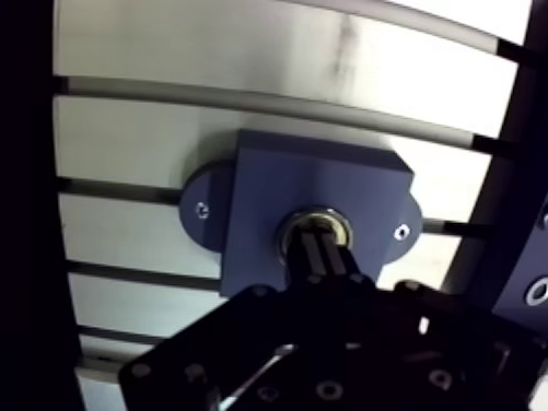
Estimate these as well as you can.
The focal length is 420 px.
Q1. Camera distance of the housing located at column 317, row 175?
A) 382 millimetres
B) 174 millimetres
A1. B) 174 millimetres

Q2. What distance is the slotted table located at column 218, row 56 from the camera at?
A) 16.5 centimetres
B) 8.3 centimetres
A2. A) 16.5 centimetres

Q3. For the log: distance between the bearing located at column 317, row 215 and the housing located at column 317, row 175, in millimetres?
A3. 17 millimetres

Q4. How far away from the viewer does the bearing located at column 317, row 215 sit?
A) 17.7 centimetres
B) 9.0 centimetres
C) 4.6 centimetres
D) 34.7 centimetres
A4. A) 17.7 centimetres

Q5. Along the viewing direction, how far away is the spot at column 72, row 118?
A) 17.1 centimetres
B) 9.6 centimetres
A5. A) 17.1 centimetres

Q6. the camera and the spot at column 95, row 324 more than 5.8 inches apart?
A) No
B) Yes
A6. B) Yes

